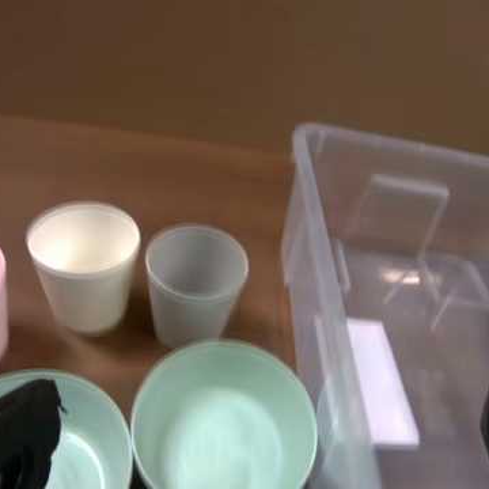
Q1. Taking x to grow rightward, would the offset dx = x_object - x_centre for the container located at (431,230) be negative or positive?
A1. positive

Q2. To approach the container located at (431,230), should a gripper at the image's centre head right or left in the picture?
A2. right

